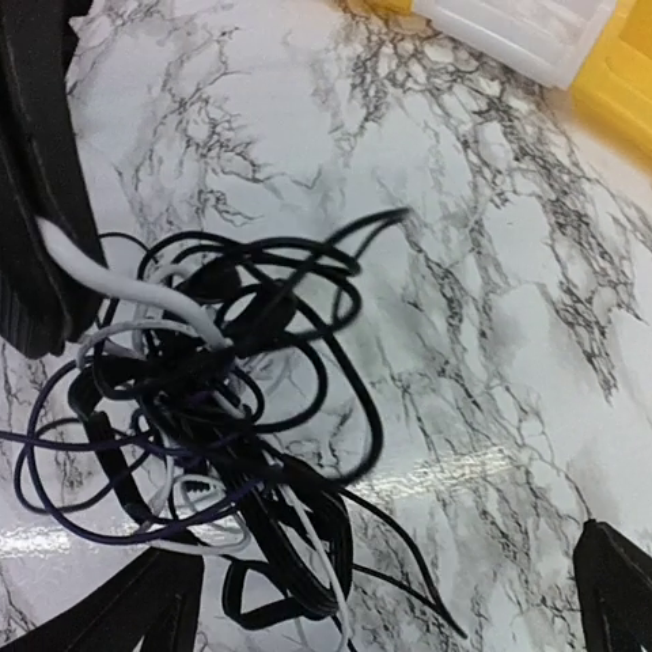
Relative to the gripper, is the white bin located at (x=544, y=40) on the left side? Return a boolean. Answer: false
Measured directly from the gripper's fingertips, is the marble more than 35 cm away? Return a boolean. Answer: false
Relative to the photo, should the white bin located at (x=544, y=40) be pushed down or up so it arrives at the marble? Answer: down
